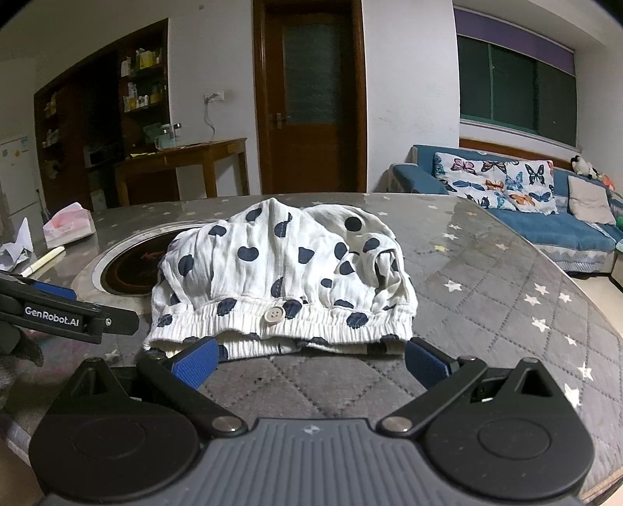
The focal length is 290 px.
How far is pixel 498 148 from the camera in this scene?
2060 mm

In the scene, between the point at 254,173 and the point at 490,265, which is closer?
the point at 490,265

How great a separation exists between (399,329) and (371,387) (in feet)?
0.163

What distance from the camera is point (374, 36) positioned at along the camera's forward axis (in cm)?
159.7

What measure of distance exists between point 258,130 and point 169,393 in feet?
7.633

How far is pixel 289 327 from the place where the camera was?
0.726ft

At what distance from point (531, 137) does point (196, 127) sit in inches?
125.93

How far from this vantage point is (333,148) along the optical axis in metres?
2.265

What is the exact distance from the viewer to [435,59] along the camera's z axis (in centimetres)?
161.9

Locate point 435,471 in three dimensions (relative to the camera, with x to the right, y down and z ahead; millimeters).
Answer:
(22, 35, 38)

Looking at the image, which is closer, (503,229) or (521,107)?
(503,229)

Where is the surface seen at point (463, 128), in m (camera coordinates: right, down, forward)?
(1.427, -1.320, 2.194)

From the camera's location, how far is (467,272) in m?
0.329

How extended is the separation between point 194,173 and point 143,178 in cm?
55.5

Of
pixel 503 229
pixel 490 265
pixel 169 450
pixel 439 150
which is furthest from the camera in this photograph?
pixel 439 150

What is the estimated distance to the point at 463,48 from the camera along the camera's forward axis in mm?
1965

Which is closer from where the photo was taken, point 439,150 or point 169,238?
point 169,238

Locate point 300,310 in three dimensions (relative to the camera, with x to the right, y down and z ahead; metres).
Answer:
(-0.009, 0.034, 0.235)

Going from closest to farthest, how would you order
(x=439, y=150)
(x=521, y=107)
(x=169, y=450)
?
(x=169, y=450)
(x=439, y=150)
(x=521, y=107)

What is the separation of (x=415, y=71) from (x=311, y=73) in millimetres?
849

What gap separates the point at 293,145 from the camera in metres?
2.281

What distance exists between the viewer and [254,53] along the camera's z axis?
5.704 feet

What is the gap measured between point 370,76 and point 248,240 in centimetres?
210.9
